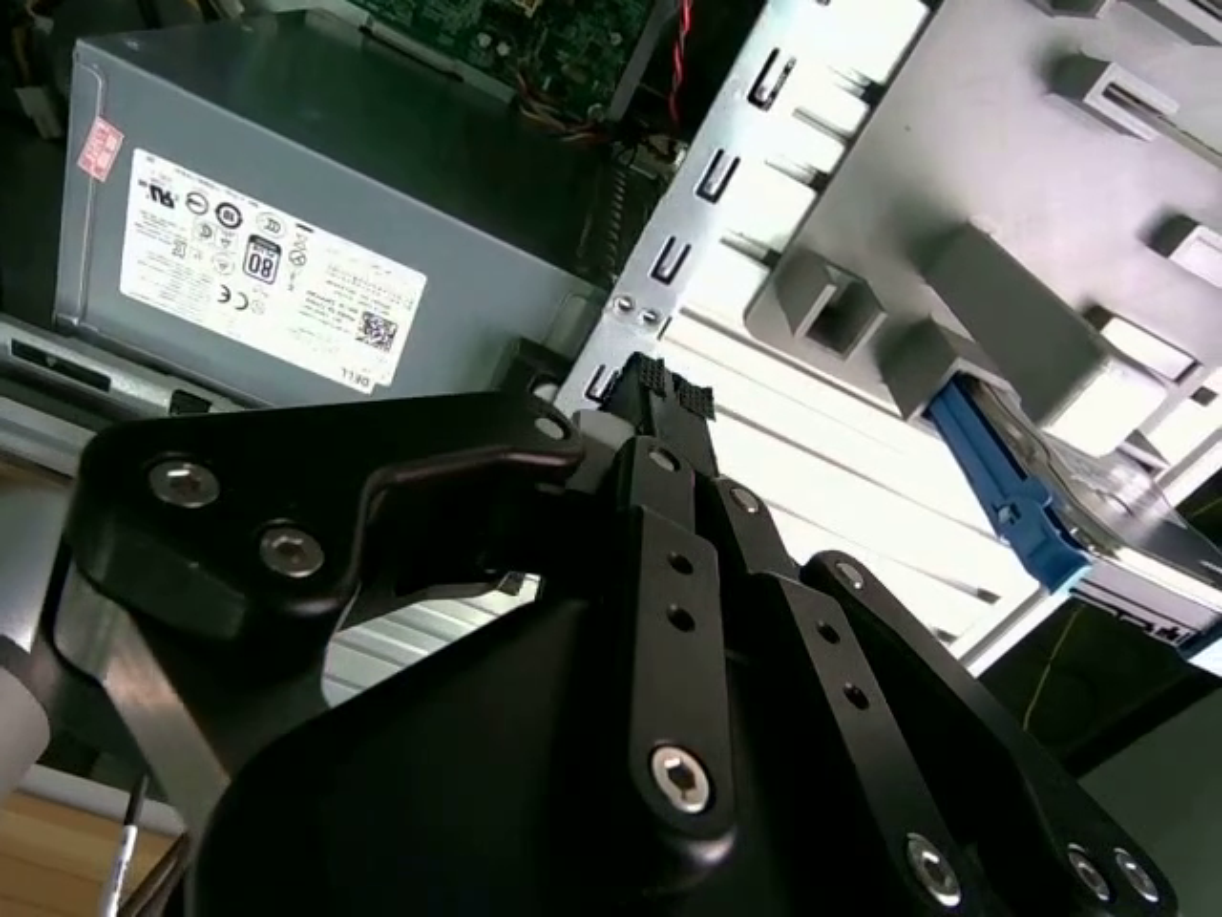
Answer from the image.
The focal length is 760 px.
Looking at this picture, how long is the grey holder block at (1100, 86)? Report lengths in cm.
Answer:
It measures roughly 4.2 cm.
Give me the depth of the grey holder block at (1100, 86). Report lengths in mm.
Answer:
Around 282 mm.
